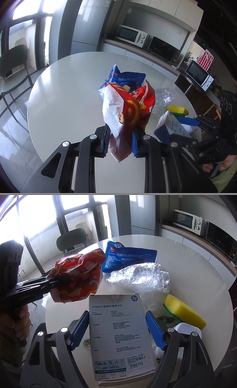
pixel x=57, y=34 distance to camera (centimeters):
94.2
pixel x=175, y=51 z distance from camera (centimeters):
95.7
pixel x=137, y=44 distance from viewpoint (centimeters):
112.1
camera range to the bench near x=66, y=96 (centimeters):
22.0
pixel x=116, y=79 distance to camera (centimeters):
24.1
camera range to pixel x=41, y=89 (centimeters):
20.3
